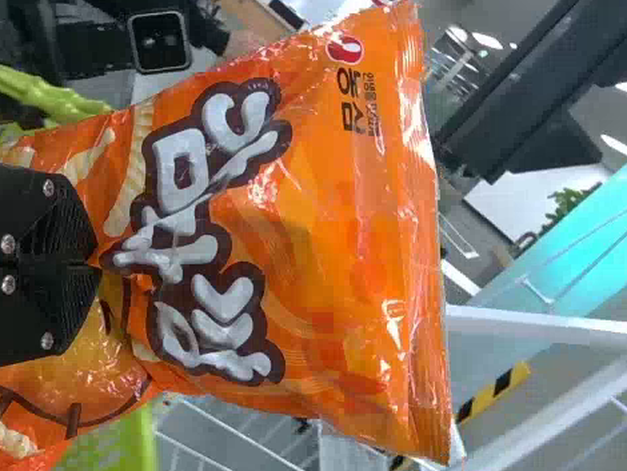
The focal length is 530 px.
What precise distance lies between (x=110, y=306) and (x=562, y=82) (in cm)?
176.8

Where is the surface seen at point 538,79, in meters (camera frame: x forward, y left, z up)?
(1.703, -0.694, 0.485)

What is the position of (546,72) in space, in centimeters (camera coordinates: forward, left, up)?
(169.0, -71.2, 50.1)

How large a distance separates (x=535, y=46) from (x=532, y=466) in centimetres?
129.7

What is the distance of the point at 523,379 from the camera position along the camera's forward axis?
6.295ft

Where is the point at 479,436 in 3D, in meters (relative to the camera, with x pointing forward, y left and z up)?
(1.920, -0.602, -0.737)

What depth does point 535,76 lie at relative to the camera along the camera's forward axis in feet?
5.589

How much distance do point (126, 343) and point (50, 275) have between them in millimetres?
63

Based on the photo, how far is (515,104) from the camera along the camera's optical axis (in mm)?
1738

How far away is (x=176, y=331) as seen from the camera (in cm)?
18.8

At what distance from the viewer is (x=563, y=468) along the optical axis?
4.961 feet

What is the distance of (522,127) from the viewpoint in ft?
5.705

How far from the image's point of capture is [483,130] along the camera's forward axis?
5.877ft

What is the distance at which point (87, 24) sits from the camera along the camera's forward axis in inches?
15.50

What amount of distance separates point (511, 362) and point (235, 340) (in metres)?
2.035

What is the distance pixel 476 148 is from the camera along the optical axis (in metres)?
1.810
